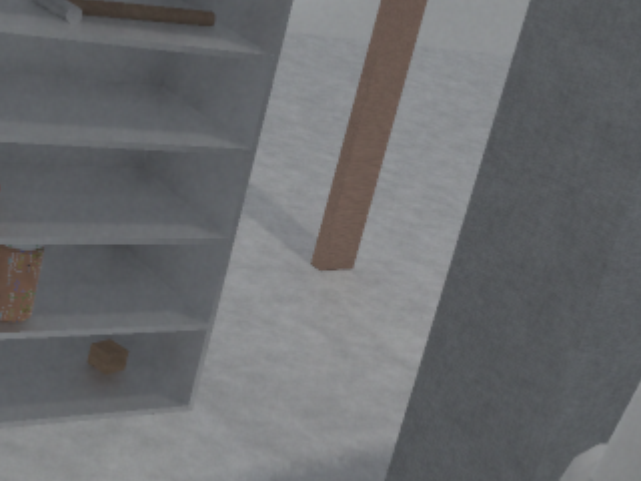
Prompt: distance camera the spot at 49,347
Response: It's about 2.43 meters away.

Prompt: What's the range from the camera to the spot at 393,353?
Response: It's 2.81 meters away.

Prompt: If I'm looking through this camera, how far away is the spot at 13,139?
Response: It's 1.96 meters away.

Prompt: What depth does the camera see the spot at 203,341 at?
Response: Close to 2.31 meters.

